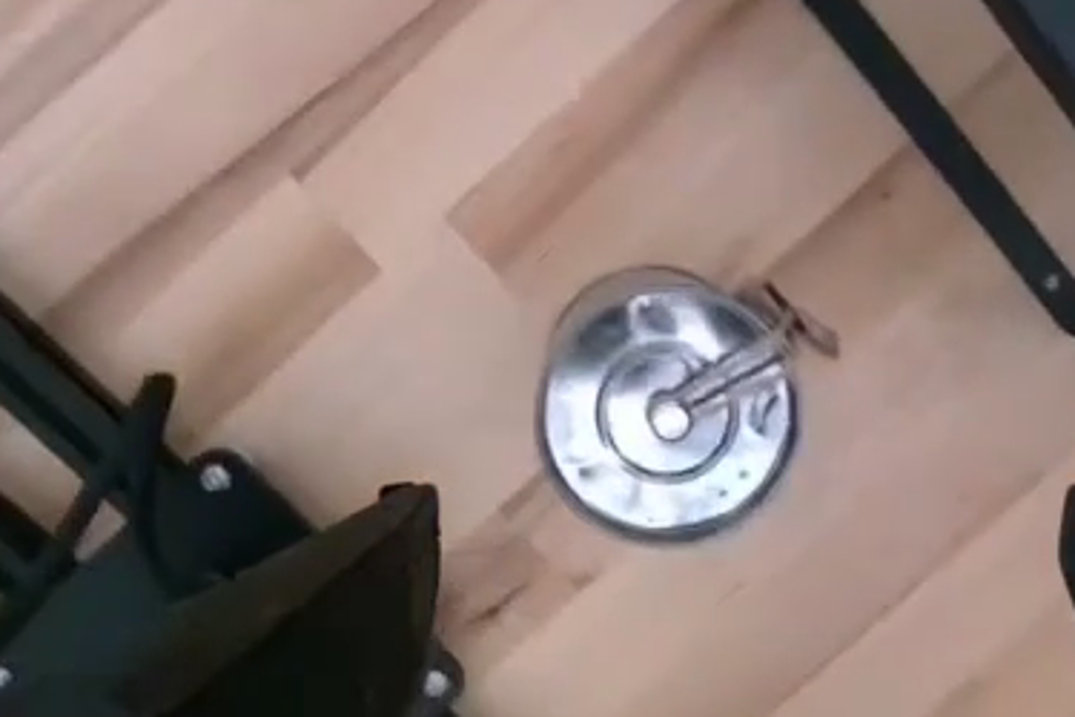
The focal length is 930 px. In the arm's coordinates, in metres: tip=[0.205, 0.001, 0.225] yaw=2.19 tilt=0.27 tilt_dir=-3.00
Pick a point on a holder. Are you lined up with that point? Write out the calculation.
Holder: pixel (672, 408)
Spot straight below the gripper: (647, 380)
Error right in the image ≈ 0.006 m
Error up in the image ≈ -0.008 m
Image right, in the arm's axes = (cos(yaw), sin(yaw)) = (cos(2.19), sin(2.19)) = (-0.580, 0.814)
Image up, in the arm's axes = (-sin(yaw), cos(yaw)) = (-0.814, -0.580)
Move = error right × image right + error up × image up = 0.006 × (-0.580, 0.814) + (-0.008) × (-0.814, -0.580) = (0.003, 0.010) m
New position = tip + move = (0.205, 0.001) + (0.003, 0.010) = (0.208, 0.011) m
Length of the move = √(0.003² + 0.010²) = 0.010 m
Lined up (within 0.02 m)? 0.010 < 0.02, so yes
